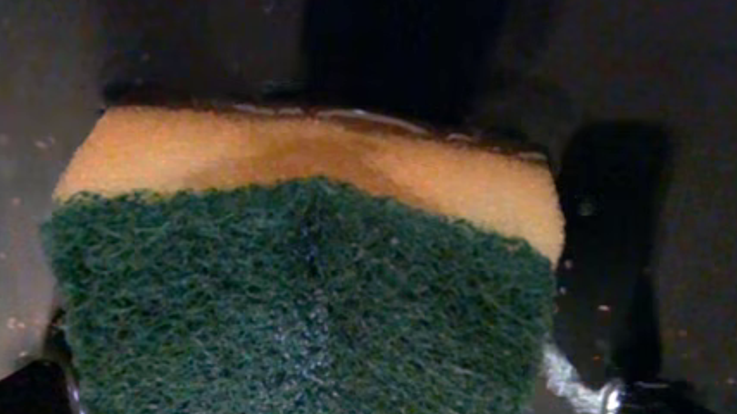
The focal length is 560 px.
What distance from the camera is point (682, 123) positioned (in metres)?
0.075

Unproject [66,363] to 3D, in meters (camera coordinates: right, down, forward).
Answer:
(-0.052, 0.027, 0.093)

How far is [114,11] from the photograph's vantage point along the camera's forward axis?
69 mm

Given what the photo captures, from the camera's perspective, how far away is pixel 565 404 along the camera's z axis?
96 mm

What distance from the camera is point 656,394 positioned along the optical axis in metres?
0.084

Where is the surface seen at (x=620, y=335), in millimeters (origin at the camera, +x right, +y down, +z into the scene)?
(39, 20, 90)

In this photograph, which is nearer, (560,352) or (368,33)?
(368,33)

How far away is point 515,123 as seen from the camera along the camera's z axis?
7.6 centimetres

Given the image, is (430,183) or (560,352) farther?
(560,352)

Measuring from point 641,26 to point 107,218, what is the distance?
6.9 centimetres

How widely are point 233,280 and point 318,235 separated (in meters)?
0.012

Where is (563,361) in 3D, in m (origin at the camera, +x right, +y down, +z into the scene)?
(0.031, 0.025, 0.092)

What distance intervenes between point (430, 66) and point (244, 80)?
24 mm

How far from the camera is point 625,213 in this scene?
8.1 centimetres

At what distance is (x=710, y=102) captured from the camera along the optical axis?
0.074m

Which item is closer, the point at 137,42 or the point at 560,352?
the point at 137,42

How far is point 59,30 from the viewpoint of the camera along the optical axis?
0.231 feet

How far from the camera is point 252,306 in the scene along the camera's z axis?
0.237ft

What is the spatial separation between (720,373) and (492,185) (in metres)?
0.057

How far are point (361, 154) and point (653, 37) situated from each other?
39mm

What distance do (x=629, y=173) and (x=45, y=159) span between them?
0.270 ft
